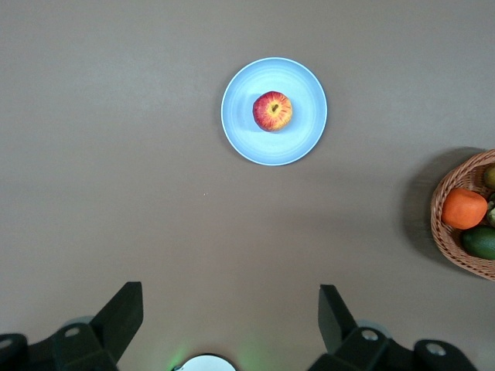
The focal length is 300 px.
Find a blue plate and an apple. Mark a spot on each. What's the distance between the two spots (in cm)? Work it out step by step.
Blue plate: at (282, 75), depth ≈ 56.1 cm
Apple: at (272, 108), depth ≈ 51.5 cm
Gap across the image ≈ 7.8 cm
Depth gap = 56.1 - 51.5 = 4.6 cm
Straight-line distance = sqrt(gap across the image^2 + depth gap^2) = sqrt(7.8^2 + 4.6^2) = 9.1 cm
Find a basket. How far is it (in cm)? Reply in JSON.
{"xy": [466, 175], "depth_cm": 58.3}
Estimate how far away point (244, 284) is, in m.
0.67
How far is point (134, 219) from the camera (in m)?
0.64
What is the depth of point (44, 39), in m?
0.57
